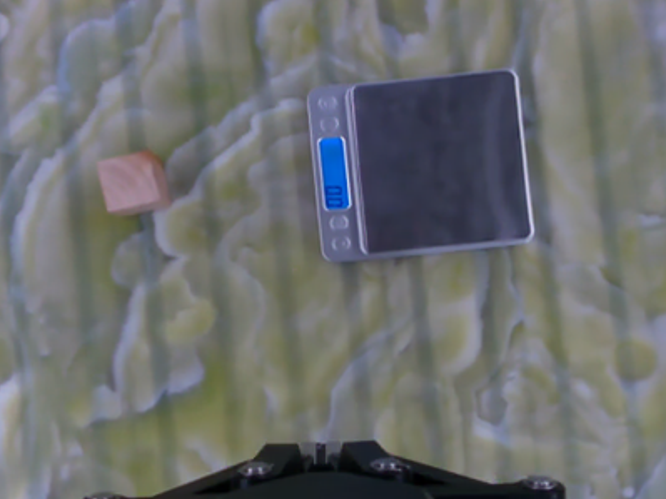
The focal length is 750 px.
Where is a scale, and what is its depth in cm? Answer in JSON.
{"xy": [418, 137], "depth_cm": 44.9}
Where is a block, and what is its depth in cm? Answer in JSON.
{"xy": [129, 174], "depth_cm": 43.0}
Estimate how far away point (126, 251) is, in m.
0.459
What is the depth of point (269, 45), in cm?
46.5
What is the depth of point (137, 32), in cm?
46.4
